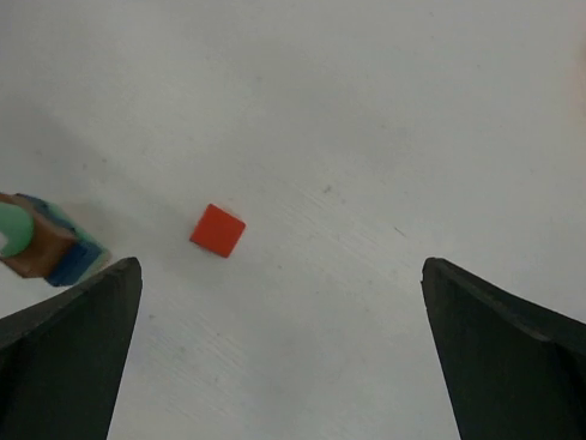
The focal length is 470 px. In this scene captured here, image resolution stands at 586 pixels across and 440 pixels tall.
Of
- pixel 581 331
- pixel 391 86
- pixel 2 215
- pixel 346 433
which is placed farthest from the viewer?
pixel 391 86

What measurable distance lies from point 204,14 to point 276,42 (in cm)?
6.1

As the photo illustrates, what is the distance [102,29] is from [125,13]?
22 millimetres

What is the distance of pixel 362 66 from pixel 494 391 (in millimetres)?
306

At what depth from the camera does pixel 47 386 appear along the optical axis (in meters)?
0.09

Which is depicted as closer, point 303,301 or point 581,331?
point 581,331

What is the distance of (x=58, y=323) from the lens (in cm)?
9.5

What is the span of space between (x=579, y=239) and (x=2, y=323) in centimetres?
37.9

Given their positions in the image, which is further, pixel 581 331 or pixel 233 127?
pixel 233 127

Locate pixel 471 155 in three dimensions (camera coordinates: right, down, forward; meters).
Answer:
(0.136, -0.050, 0.359)

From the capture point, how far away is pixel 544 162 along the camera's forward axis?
35.9cm

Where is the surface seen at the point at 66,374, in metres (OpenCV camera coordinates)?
(-0.047, 0.032, 0.098)

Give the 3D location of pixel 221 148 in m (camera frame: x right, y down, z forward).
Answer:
(-0.055, -0.055, 0.356)

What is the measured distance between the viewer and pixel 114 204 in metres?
0.35

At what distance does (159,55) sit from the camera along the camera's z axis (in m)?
0.36

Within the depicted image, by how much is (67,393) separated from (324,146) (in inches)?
11.18

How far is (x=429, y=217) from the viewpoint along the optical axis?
35.4 cm

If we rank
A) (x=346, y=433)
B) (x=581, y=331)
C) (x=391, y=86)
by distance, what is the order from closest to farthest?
(x=581, y=331) → (x=346, y=433) → (x=391, y=86)

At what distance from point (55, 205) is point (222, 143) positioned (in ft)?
0.43

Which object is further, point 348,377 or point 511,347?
point 348,377

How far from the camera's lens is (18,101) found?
35.6 cm

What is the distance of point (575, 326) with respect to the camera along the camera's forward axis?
0.09 meters

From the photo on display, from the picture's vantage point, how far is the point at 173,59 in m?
0.36
